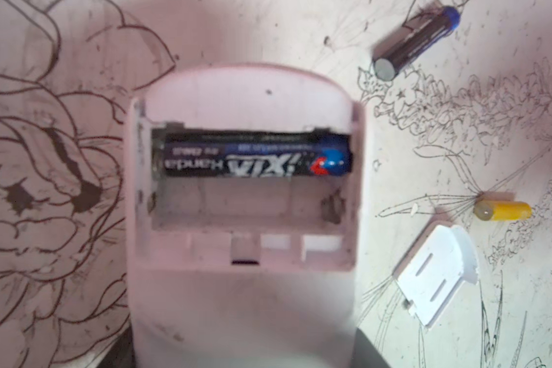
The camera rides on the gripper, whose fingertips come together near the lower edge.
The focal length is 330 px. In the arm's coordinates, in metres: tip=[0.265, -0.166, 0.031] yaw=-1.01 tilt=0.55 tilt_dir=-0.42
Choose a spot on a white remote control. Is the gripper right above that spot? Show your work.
White remote control: pixel (243, 331)
Where the gripper would land: (238, 350)
Offset right in the picture: about -0.007 m
Offset up in the picture: about 0.017 m
Picture right, in the arm's axes = (cos(yaw), sin(yaw)) = (cos(-1.01), sin(-1.01)) = (0.532, -0.847)
Picture up, in the arm's axes = (-sin(yaw), cos(yaw)) = (0.847, 0.532)
Move = offset right * picture right + offset up * picture up = -0.007 * (0.532, -0.847) + 0.017 * (0.847, 0.532) = (0.011, 0.015) m
New position = tip + move = (0.265, -0.166) + (0.011, 0.015) = (0.276, -0.151) m
Distance to move = sqrt(0.011^2 + 0.015^2) = 0.019 m
Lined up (within 0.02 m)? 0.019 < 0.02, so yes
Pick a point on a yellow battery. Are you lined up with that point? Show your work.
Yellow battery: pixel (502, 211)
Where the gripper would land: (238, 350)
Offset right in the picture: about 0.169 m
Offset up in the picture: about 0.010 m
Picture right, in the arm's axes = (cos(yaw), sin(yaw)) = (cos(-1.01), sin(-1.01)) = (0.532, -0.847)
Picture up, in the arm's axes = (-sin(yaw), cos(yaw)) = (0.847, 0.532)
Move = offset right * picture right + offset up * picture up = 0.169 * (0.532, -0.847) + 0.010 * (0.847, 0.532) = (0.098, -0.138) m
New position = tip + move = (0.265, -0.166) + (0.098, -0.138) = (0.363, -0.304) m
Distance to move = sqrt(0.098^2 + (-0.138)^2) = 0.169 m
Lined up (within 0.02 m)? 0.169 >= 0.02, so no
